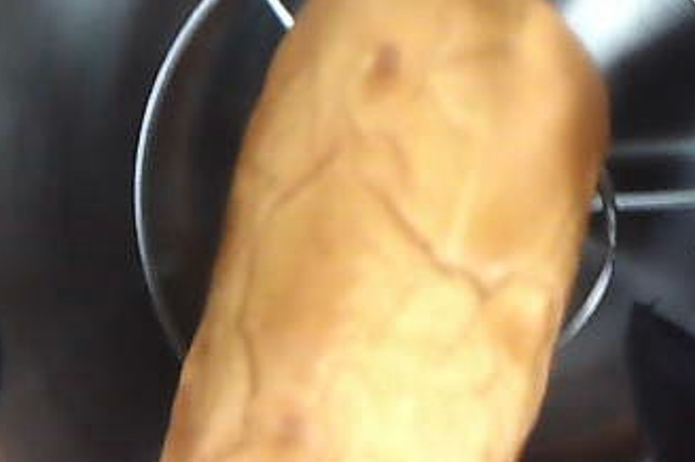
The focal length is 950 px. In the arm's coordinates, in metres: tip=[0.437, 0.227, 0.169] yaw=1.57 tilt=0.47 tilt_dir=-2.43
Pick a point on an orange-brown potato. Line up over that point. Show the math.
Orange-brown potato: at (384, 280)
Where the gripper would land: (319, 345)
Offset right in the image ≈ 0.011 m
Offset up in the image ≈ 0.011 m
Image right, in the arm's axes = (cos(yaw), sin(yaw)) = (cos(1.57), sin(1.57)) = (0.001, 1.000)
Image up, in the arm's axes = (-sin(yaw), cos(yaw)) = (-1.000, 0.001)
Move = offset right × image right + offset up × image up = 0.011 × (0.001, 1.000) + 0.011 × (-1.000, 0.001) = (-0.011, 0.011) m
New position = tip + move = (0.437, 0.227) + (-0.011, 0.011) = (0.426, 0.238) m
Length of the move = √((-0.011)² + 0.011²) = 0.016 m
Lined up already (within 0.02 m)? 0.016 < 0.02, so yes
